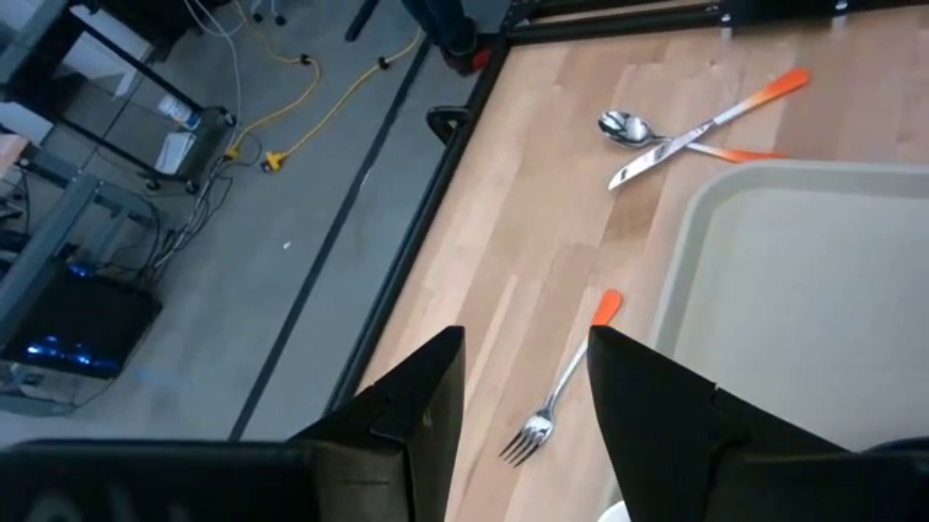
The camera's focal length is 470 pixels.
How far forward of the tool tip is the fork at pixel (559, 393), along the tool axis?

Around 30.6 centimetres to go.

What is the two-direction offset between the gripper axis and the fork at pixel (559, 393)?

It's 8.0 centimetres right and 22.8 centimetres down in the gripper's frame.

